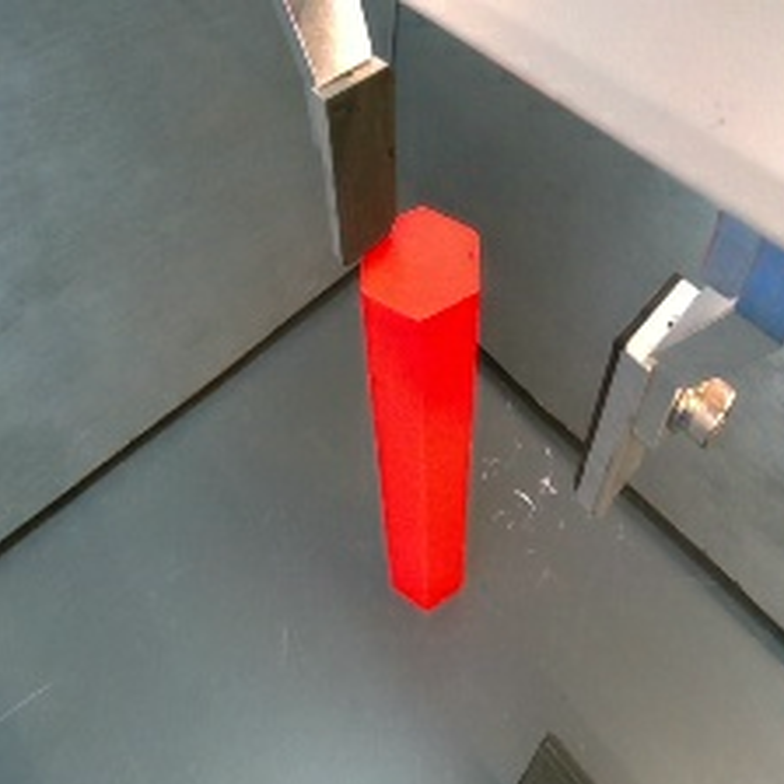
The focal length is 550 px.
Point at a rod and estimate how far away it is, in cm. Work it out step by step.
Location: (425, 407)
Edges: (372, 409), (474, 409)
Apparent size = 474 − 372 = 102 px
Physical size ≈ 3.6 cm
Depth = focal length × physical size / apparent size = 550 × 3.6 / 102 = 19.4 cm
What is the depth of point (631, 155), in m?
0.30
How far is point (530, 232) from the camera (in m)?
0.33
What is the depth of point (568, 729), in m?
0.25
